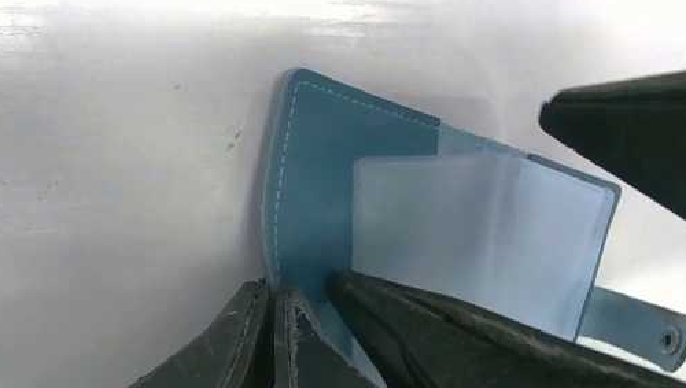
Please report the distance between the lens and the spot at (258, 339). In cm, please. 10.7cm
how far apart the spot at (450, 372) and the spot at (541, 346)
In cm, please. 1.6cm
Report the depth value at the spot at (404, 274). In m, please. 0.188m
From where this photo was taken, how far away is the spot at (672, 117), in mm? 161mm
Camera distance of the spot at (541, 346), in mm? 99mm
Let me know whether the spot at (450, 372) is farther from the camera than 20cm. Nope
